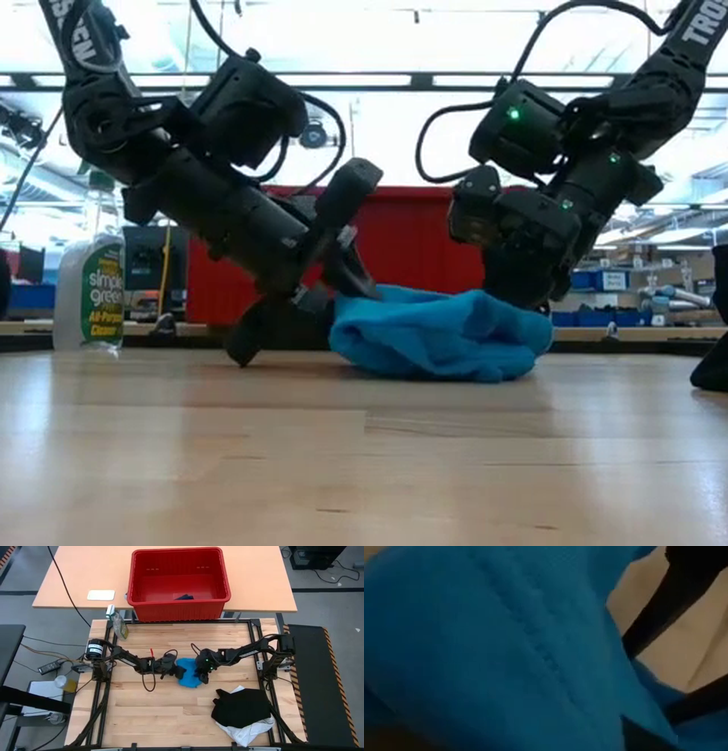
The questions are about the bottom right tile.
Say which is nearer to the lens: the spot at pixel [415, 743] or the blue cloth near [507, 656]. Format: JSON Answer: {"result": "blue cloth near [507, 656]"}
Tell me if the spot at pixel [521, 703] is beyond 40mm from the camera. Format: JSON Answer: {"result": true}
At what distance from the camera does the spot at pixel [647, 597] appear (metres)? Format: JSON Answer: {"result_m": 0.257}
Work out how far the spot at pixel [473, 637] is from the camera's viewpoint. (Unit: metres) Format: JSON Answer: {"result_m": 0.071}
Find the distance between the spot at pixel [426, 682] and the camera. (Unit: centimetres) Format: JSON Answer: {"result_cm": 6.7}
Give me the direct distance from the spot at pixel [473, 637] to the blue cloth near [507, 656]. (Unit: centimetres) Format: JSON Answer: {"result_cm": 0.8}
